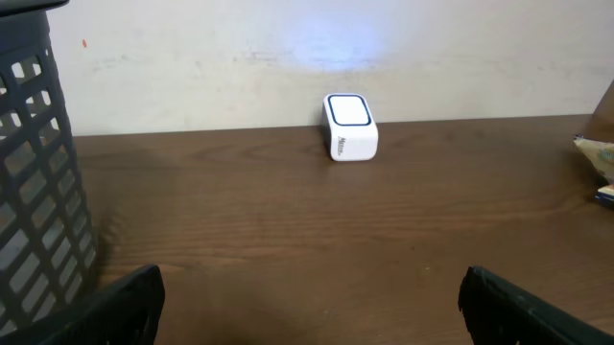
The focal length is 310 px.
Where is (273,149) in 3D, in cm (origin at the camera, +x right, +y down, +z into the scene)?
(-6.9, -4.3, 58.7)

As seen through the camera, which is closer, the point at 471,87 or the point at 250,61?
the point at 250,61

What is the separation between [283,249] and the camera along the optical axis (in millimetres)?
393

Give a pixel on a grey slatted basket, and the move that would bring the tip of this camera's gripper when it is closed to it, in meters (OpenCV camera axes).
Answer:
(38, 172), offset (-0.195, -0.034, 0.127)

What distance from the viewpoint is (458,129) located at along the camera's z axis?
0.731m

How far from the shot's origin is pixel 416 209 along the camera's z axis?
479 millimetres

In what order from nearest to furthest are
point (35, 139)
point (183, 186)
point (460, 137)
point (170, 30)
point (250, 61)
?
1. point (35, 139)
2. point (183, 186)
3. point (170, 30)
4. point (250, 61)
5. point (460, 137)

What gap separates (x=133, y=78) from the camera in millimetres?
549

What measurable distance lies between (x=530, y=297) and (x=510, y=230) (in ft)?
1.504

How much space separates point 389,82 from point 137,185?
52.1 cm

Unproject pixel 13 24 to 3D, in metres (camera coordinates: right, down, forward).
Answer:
(-0.178, -0.089, 0.186)

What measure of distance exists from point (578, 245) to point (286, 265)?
0.418 metres

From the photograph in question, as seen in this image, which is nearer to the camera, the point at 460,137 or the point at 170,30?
the point at 170,30

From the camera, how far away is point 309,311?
32.7 cm

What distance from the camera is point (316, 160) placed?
570 mm

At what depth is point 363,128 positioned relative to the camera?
54.5cm

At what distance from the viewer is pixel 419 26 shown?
0.614m

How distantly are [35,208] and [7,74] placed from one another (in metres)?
0.093
